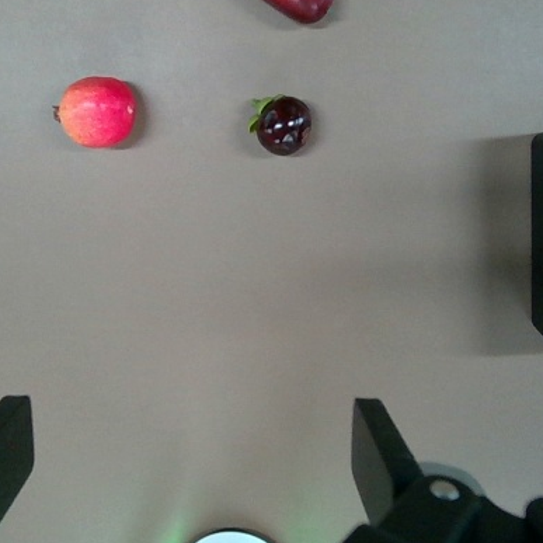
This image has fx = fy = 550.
the small red apple at (96, 110) measured width: 8.5 cm.
